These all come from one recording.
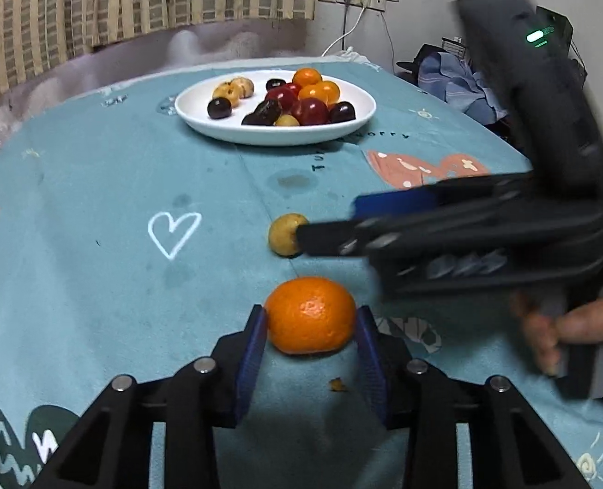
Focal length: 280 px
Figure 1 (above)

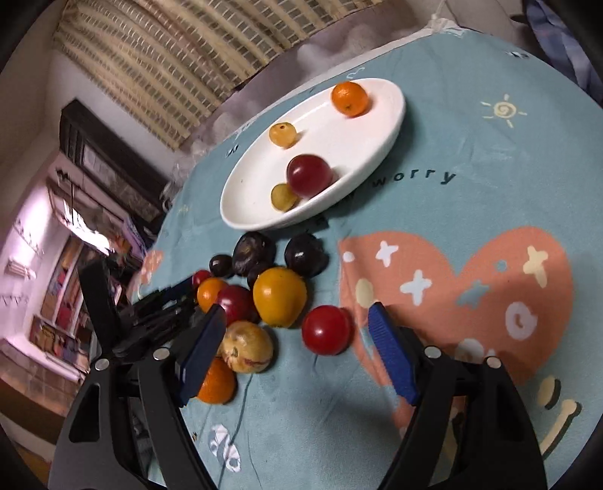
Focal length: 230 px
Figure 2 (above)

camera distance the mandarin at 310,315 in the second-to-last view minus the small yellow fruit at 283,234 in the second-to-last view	-5.3 cm.
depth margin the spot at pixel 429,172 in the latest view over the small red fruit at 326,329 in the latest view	2.4 cm.
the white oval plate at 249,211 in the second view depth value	27.3 cm.
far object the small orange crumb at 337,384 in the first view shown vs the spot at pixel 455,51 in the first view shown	The spot at pixel 455,51 in the first view shown.
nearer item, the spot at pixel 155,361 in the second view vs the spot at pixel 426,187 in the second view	The spot at pixel 155,361 in the second view.
